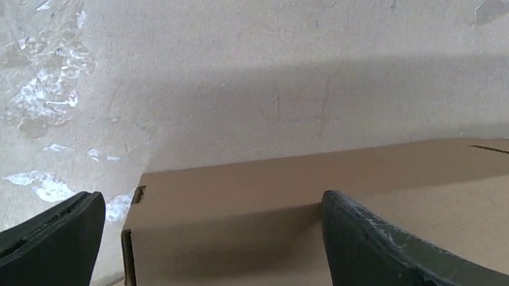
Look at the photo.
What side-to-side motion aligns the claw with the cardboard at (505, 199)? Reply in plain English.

11.1 cm to the right, roughly.

